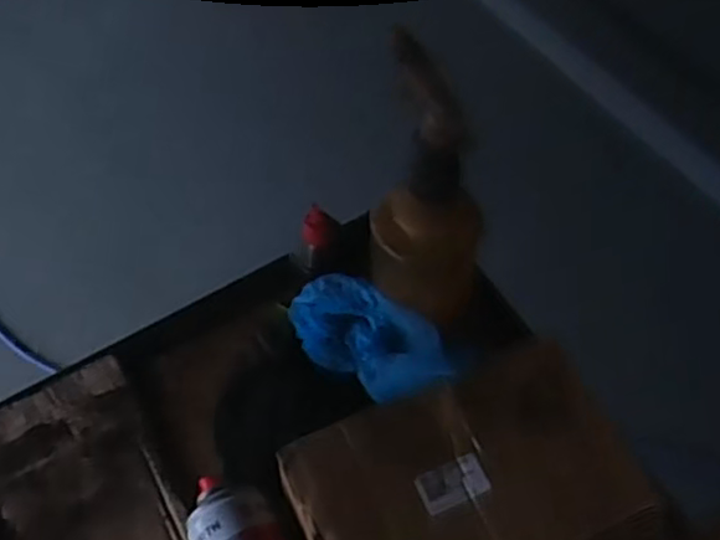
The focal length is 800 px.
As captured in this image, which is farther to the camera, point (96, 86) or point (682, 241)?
point (96, 86)

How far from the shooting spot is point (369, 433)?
0.599m

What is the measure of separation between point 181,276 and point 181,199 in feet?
0.554

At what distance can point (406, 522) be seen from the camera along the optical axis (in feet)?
1.864

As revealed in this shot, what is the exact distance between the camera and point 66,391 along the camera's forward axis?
0.686 meters

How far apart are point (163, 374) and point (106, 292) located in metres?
1.157

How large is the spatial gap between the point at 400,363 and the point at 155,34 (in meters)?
1.330

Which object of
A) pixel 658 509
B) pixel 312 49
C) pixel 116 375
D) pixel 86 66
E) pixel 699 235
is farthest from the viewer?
pixel 86 66

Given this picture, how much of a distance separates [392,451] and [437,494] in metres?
0.045

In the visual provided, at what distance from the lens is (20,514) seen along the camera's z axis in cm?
64.2

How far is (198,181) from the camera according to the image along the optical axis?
5.686ft

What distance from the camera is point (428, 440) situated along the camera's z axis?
600 mm

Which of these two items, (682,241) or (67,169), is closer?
(682,241)

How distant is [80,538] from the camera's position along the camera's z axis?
0.634 m

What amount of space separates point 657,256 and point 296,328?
51.9cm

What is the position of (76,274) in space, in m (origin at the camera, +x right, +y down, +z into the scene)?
(-0.650, 0.011, 1.825)

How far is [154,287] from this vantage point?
1.771 meters

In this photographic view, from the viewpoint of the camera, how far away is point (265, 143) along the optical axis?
1669mm

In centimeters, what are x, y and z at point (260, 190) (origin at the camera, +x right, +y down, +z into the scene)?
(-21.1, -16.8, 168.0)

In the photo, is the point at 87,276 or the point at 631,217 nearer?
the point at 631,217

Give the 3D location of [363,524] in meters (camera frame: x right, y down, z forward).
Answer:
(0.002, 0.181, 0.567)

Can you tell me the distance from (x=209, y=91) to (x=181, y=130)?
0.110 m

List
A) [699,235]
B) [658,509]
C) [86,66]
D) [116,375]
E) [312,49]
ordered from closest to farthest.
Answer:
[658,509], [116,375], [699,235], [312,49], [86,66]
